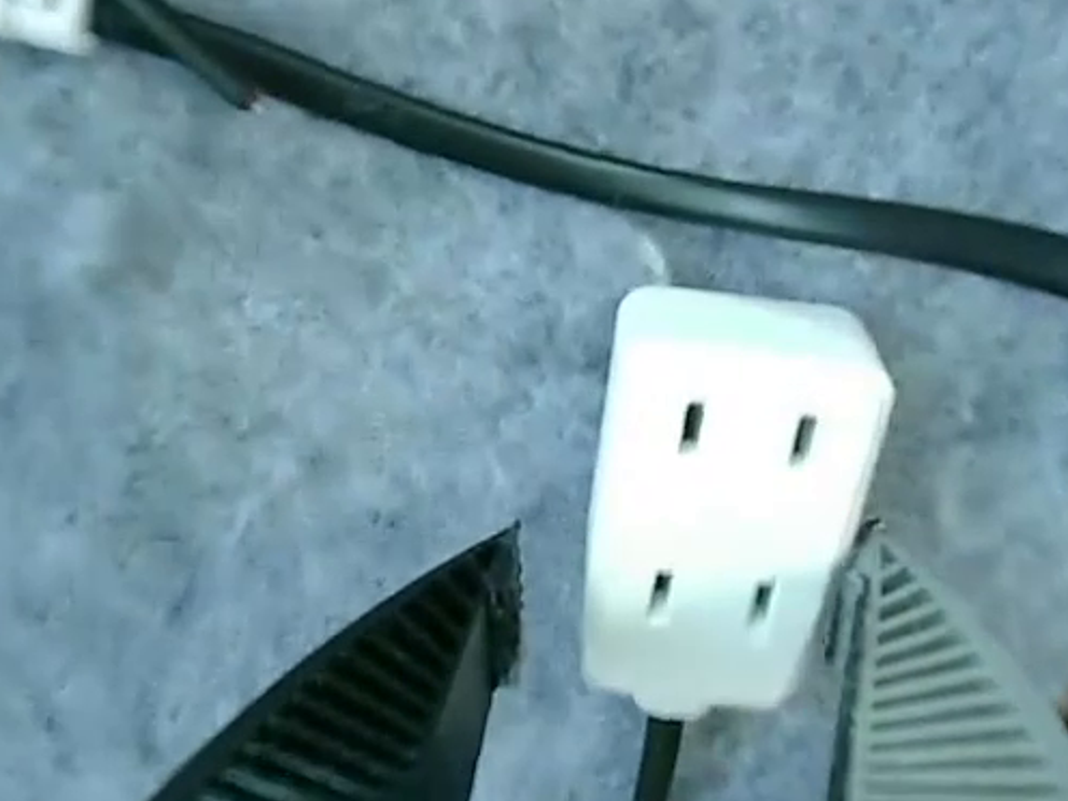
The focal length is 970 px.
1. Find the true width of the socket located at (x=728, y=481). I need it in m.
0.030 metres
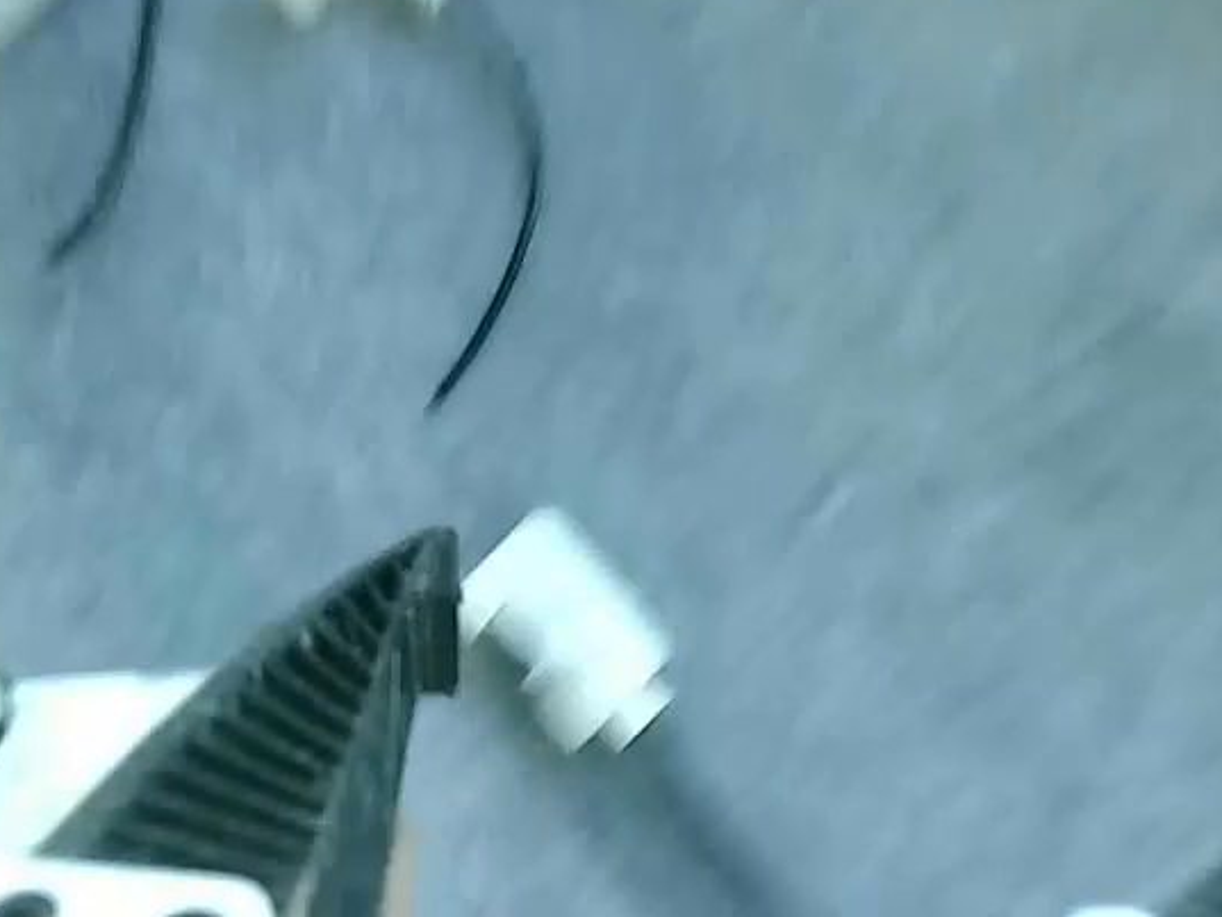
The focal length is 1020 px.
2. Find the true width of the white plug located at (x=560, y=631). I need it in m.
0.037 metres
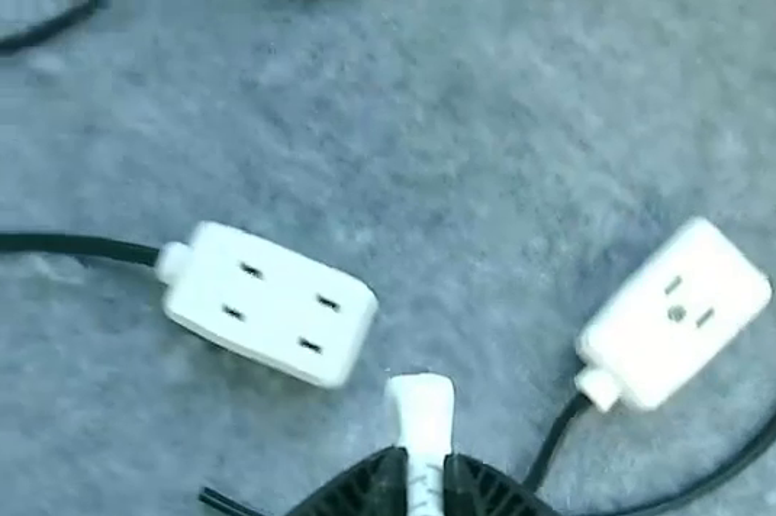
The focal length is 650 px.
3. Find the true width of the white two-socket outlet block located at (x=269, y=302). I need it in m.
0.030 metres
